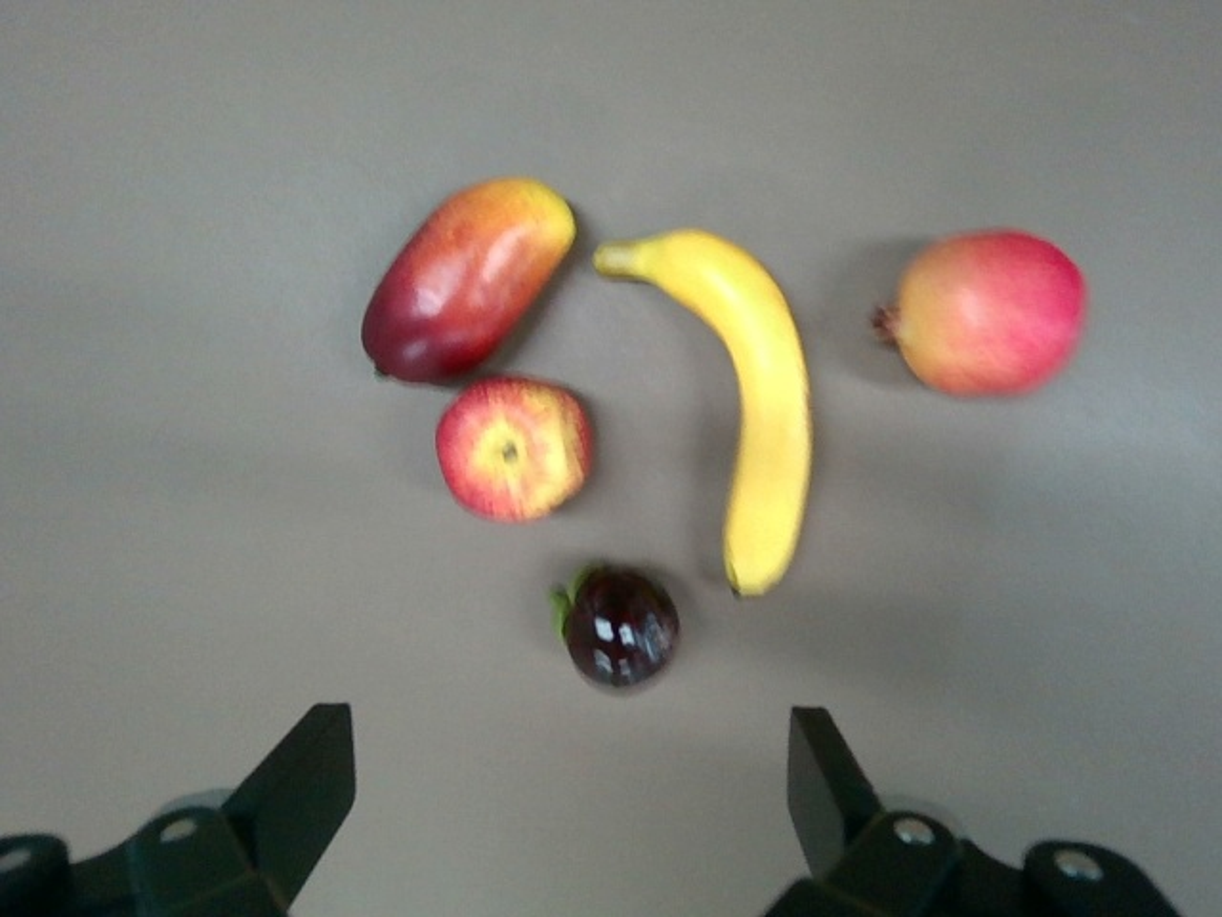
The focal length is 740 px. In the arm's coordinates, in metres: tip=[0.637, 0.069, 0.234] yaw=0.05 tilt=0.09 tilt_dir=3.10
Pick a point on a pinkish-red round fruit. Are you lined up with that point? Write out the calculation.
Pinkish-red round fruit: at (986, 316)
Where the gripper would land: (636, 544)
Error right in the picture: about 0.152 m
Error up in the picture: about 0.112 m
Picture right, in the arm's axes = (cos(yaw), sin(yaw)) = (cos(0.05), sin(0.05)) = (0.999, 0.050)
Picture up, in the arm's axes = (-sin(yaw), cos(yaw)) = (-0.050, 0.999)
Move = error right * picture right + error up * picture up = 0.152 * (0.999, 0.050) + 0.112 * (-0.050, 0.999) = (0.146, 0.119) m
Goal = tip + move = (0.637, 0.069) + (0.146, 0.119) = (0.783, 0.188) m
Length of the move = sqrt(0.146^2 + 0.119^2) = 0.188 m
Lined up (within 0.02 m)? 0.188 >= 0.02, so no
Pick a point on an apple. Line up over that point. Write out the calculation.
Apple: at (516, 444)
Where the gripper would land: (636, 544)
Error right in the picture: about -0.051 m
Error up in the picture: about 0.059 m
Picture right, in the arm's axes = (cos(yaw), sin(yaw)) = (cos(0.05), sin(0.05)) = (0.999, 0.050)
Picture up, in the arm's axes = (-sin(yaw), cos(yaw)) = (-0.050, 0.999)
Move = error right * picture right + error up * picture up = -0.051 * (0.999, 0.050) + 0.059 * (-0.050, 0.999) = (-0.054, 0.056) m
Goal = tip + move = (0.637, 0.069) + (-0.054, 0.056) = (0.583, 0.125) m
Length of the move = sqrt((-0.054)^2 + 0.056^2) = 0.078 m
Already lined up (within 0.02 m)? 0.078 >= 0.02, so no
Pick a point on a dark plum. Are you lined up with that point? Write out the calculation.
Dark plum: at (617, 619)
Where the gripper would land: (636, 544)
Error right in the picture: about -0.007 m
Error up in the picture: about -0.028 m
Picture right, in the arm's axes = (cos(yaw), sin(yaw)) = (cos(0.05), sin(0.05)) = (0.999, 0.050)
Picture up, in the arm's axes = (-sin(yaw), cos(yaw)) = (-0.050, 0.999)
Move = error right * picture right + error up * picture up = -0.007 * (0.999, 0.050) + (-0.028) * (-0.050, 0.999) = (-0.006, -0.028) m
Goal = tip + move = (0.637, 0.069) + (-0.006, -0.028) = (0.631, 0.041) m
Length of the move = sqrt((-0.006)^2 + (-0.028)^2) = 0.029 m
Lined up (within 0.02 m)? 0.029 >= 0.02, so no
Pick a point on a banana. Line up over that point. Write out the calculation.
Banana: at (715, 277)
Where the gripper would land: (636, 544)
Error right in the picture: about 0.041 m
Error up in the picture: about 0.135 m
Picture right, in the arm's axes = (cos(yaw), sin(yaw)) = (cos(0.05), sin(0.05)) = (0.999, 0.050)
Picture up, in the arm's axes = (-sin(yaw), cos(yaw)) = (-0.050, 0.999)
Move = error right * picture right + error up * picture up = 0.041 * (0.999, 0.050) + 0.135 * (-0.050, 0.999) = (0.034, 0.137) m
Goal = tip + move = (0.637, 0.069) + (0.034, 0.137) = (0.671, 0.206) m
Length of the move = sqrt(0.034^2 + 0.137^2) = 0.141 m
Already lined up (within 0.02 m)? 0.141 >= 0.02, so no
